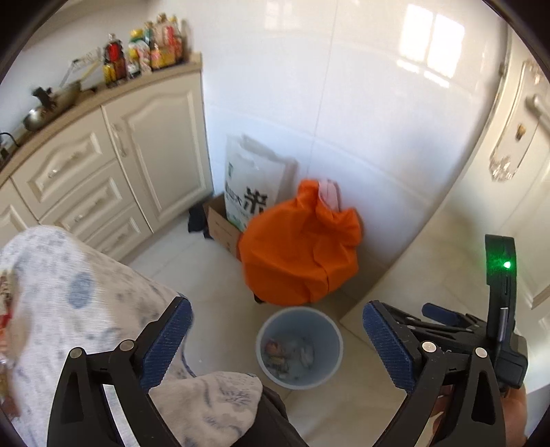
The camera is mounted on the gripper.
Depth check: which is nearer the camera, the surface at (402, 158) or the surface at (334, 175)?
surface at (402, 158)
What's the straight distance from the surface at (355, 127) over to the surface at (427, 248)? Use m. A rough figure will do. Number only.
0.34
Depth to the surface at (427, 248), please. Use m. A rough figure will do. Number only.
0.39
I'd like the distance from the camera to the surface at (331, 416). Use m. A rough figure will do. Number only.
0.60
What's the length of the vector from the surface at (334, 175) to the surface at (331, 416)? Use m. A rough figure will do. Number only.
0.87
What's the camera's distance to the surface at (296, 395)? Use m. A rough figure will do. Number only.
0.65
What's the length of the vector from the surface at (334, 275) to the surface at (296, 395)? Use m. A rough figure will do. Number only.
0.50
